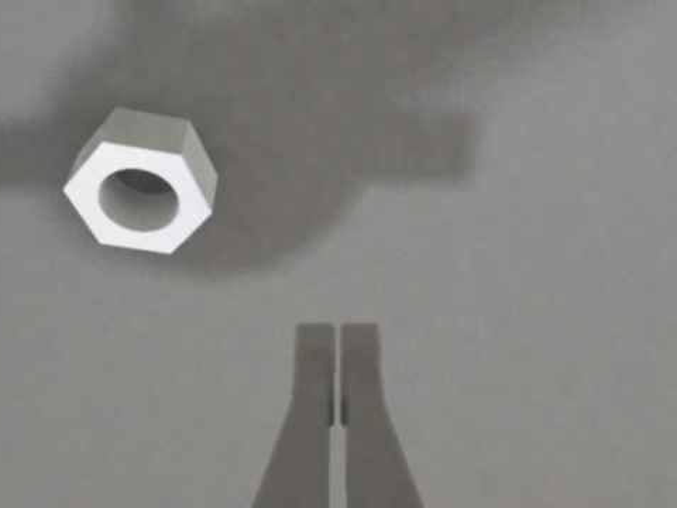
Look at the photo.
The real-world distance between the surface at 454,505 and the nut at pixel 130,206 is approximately 8.1 inches.
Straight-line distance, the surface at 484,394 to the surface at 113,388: 5.3 inches.
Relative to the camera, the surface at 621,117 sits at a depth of 7.7 inches.
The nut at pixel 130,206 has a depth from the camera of 7.9 inches.
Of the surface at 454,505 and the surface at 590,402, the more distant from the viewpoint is the surface at 454,505.
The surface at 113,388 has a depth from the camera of 10.3 inches.
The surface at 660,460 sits 12.0 inches from the camera.
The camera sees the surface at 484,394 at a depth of 10.7 inches.
